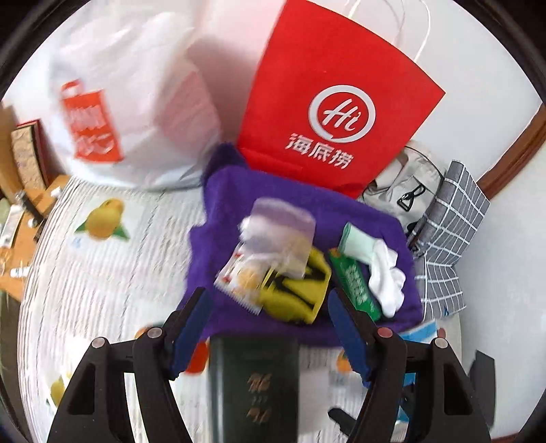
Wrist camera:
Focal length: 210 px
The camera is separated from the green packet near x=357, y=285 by 11.2 in.
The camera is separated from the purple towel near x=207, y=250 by 8.3 in.
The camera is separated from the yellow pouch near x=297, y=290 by 9.1 in.
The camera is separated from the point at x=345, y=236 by 12.2 in.
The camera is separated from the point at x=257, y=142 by 10.5 in.
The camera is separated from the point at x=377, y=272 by 10.9 in.
